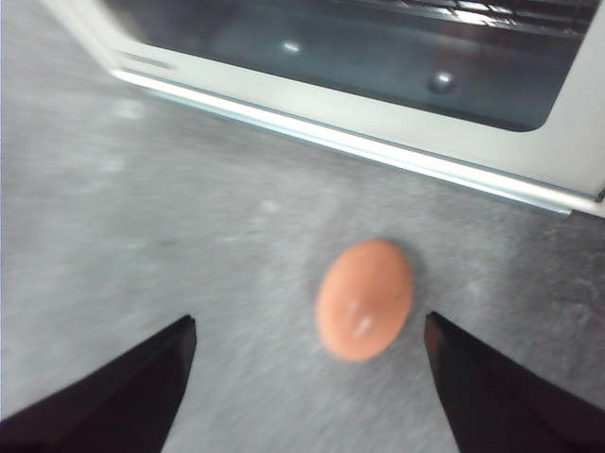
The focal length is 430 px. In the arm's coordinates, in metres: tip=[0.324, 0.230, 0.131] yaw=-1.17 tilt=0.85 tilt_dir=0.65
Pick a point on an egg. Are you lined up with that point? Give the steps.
Egg: pixel (366, 298)
Spot straight below the gripper: (366, 369)
Error right in the image ~ 0.006 m
Error up in the image ~ 0.026 m
Image right, in the arm's axes = (cos(yaw), sin(yaw)) = (cos(-1.17), sin(-1.17)) = (0.390, -0.921)
Image up, in the arm's axes = (-sin(yaw), cos(yaw)) = (0.921, 0.390)
Move = error right * image right + error up * image up = 0.006 * (0.390, -0.921) + 0.026 * (0.921, 0.390) = (0.026, 0.005) m
Goal = tip + move = (0.324, 0.230) + (0.026, 0.005) = (0.350, 0.235) m
Length of the move = sqrt(0.026**2 + 0.005**2) = 0.026 m
Lined up (within 0.02 m)? 0.026 >= 0.02, so no
